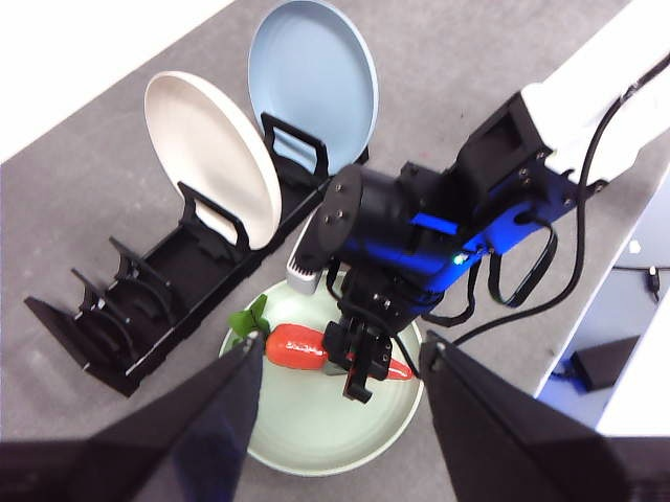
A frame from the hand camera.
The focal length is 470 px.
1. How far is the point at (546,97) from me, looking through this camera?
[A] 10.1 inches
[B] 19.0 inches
[A]
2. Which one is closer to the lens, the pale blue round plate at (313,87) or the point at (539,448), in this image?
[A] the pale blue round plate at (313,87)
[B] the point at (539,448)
[B]
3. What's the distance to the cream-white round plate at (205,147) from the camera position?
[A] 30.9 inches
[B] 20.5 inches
[B]
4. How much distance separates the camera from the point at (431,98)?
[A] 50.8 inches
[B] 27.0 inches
[B]
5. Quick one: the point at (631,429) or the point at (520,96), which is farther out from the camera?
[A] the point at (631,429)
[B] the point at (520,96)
[A]
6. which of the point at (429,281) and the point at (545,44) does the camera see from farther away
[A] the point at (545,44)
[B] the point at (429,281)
[A]
